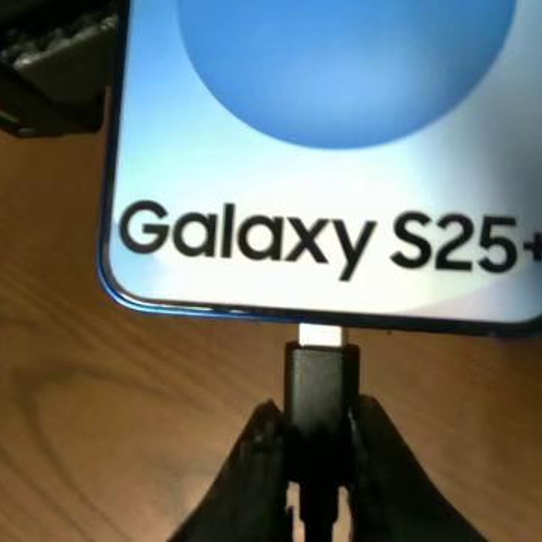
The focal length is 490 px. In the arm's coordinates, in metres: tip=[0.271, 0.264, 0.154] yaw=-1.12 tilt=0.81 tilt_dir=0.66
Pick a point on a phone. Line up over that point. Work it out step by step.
Phone: at (342, 157)
Where the gripper would land: (374, 452)
Offset right in the picture: about 0.013 m, after correcting for the viewing angle (in raw pixels, the point is left of the landing spot)
Offset up in the picture: about 0.041 m
Picture right, in the arm's axes = (cos(yaw), sin(yaw)) = (cos(-1.12), sin(-1.12)) = (0.436, -0.900)
Picture up, in the arm's axes = (-sin(yaw), cos(yaw)) = (0.900, 0.436)
Move = offset right * picture right + offset up * picture up = 0.013 * (0.436, -0.900) + 0.041 * (0.900, 0.436) = (0.043, 0.006) m
New position = tip + move = (0.271, 0.264) + (0.043, 0.006) = (0.314, 0.270) m
Length of the move = sqrt(0.043^2 + 0.006^2) = 0.043 m
Lined up before the move (within 0.02 m)? 0.043 >= 0.02, so no
